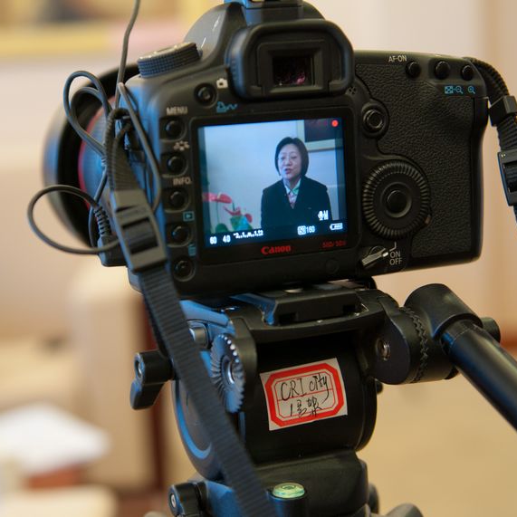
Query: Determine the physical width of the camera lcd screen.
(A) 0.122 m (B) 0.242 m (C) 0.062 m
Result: C
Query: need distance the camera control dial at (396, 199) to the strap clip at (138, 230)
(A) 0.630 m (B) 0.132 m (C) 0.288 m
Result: B
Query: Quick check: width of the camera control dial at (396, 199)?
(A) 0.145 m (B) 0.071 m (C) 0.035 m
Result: C
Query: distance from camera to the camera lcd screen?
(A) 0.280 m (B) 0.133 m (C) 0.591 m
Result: C
